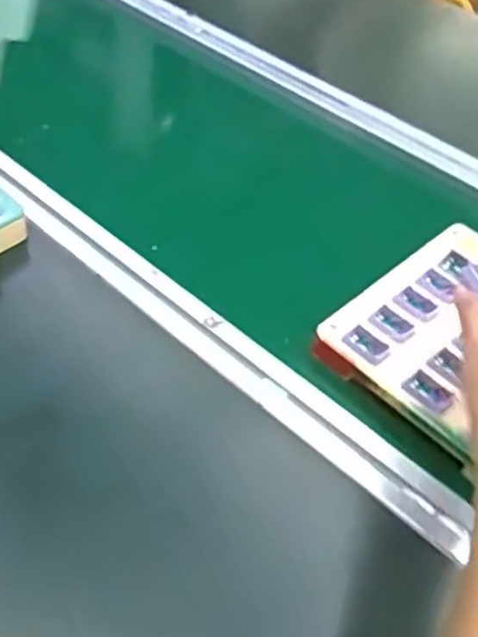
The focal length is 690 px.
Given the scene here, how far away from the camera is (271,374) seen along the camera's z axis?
1.718 ft

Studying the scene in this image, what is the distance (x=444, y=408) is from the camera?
50.8 centimetres

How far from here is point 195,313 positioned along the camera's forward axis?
0.54 m

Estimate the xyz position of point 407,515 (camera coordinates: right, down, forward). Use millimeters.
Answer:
(105, 129, 465)

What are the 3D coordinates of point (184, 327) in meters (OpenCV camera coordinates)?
(-0.046, 0.008, 0.540)

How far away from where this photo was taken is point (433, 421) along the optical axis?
50.3cm

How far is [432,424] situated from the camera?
0.50m

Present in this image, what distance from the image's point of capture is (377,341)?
0.54 meters

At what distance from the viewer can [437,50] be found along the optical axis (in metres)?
1.17

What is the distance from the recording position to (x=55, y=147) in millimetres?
1162

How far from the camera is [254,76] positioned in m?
0.80
